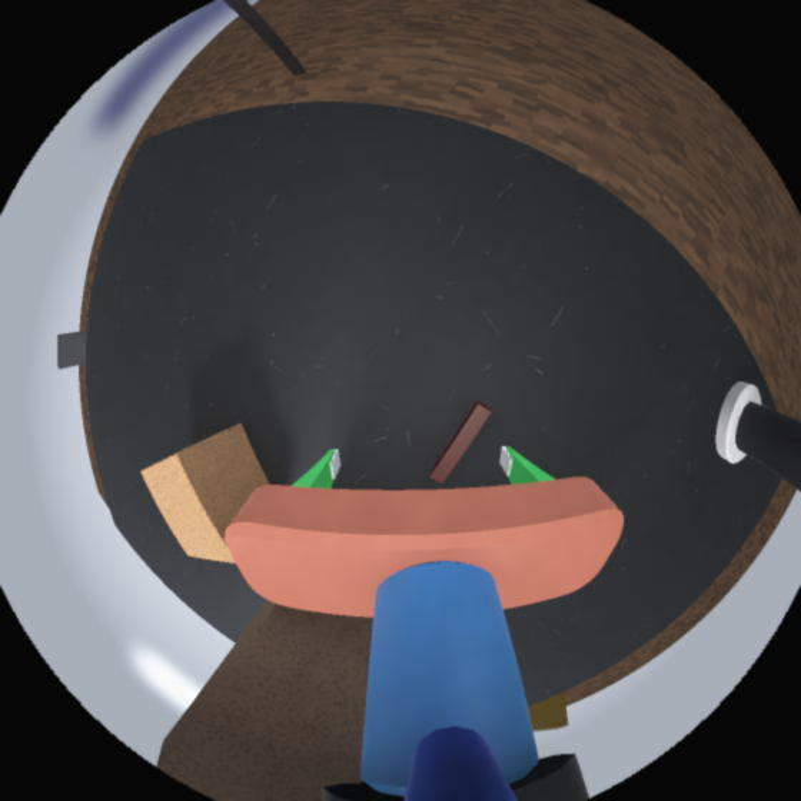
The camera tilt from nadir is 17°.
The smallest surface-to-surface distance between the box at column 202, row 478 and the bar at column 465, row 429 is 16.7 cm.
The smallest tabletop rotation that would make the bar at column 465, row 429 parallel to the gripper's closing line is 61°.
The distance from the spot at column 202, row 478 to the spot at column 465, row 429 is 21.7 cm.
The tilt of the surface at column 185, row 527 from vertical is 90°.
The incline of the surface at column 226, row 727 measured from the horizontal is 90°.
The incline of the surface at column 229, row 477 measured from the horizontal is 90°.
